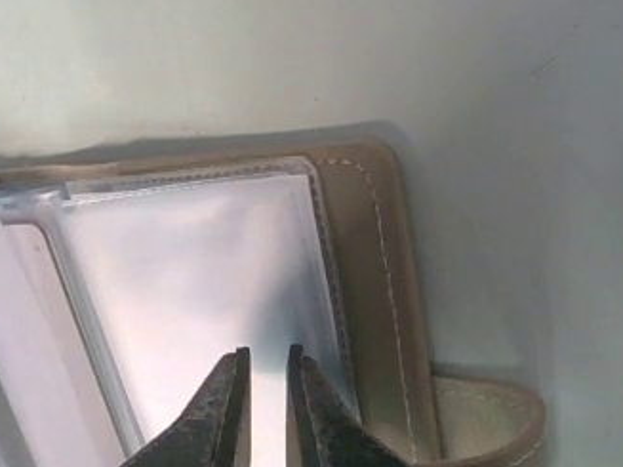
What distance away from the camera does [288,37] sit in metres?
0.131

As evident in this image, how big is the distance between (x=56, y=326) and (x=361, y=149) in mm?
90

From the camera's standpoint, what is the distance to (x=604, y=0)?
104mm

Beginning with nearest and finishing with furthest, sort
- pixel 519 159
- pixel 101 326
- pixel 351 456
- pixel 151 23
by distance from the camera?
pixel 351 456, pixel 519 159, pixel 151 23, pixel 101 326

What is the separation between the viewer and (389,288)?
0.138m

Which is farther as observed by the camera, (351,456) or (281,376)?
(281,376)

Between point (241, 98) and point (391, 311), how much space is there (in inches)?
1.74

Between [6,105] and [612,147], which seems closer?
[612,147]

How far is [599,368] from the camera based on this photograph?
0.402ft

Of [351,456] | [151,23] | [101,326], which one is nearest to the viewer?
[351,456]

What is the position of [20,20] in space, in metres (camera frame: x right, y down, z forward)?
(-0.058, -0.042, 0.164)

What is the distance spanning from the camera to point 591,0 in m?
0.104

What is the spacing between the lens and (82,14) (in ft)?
0.503

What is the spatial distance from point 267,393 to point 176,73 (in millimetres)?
63

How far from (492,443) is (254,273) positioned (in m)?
0.051

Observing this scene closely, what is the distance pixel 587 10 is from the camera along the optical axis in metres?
0.105

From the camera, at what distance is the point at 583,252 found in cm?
11.7

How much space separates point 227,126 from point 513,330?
59 mm

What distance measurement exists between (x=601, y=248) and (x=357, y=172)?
0.039 meters

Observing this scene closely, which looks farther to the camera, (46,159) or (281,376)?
(46,159)

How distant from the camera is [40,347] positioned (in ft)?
0.617

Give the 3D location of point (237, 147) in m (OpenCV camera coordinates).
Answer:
(-0.013, -0.015, 0.145)

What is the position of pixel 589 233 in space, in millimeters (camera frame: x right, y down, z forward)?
(38, 0, 116)
